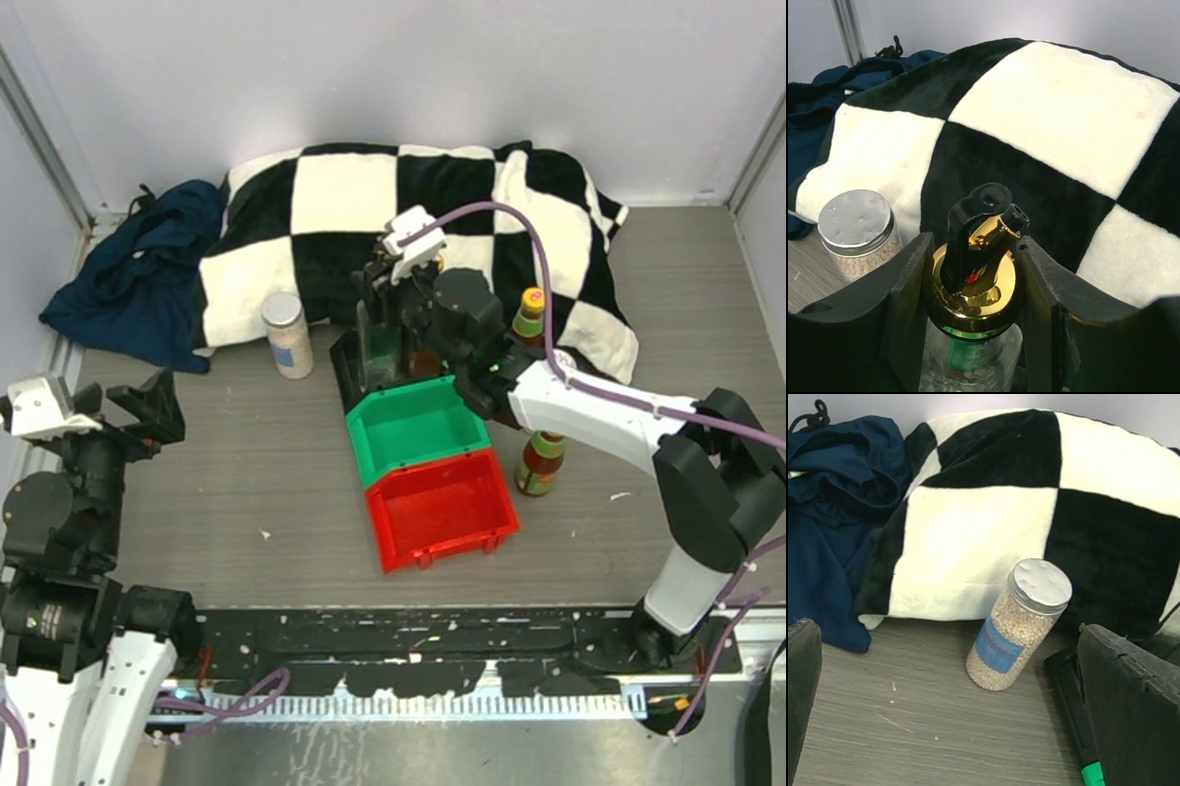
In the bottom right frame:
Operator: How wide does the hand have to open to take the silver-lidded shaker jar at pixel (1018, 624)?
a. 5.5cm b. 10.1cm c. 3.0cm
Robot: a
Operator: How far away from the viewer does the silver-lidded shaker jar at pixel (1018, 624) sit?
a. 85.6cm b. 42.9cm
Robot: b
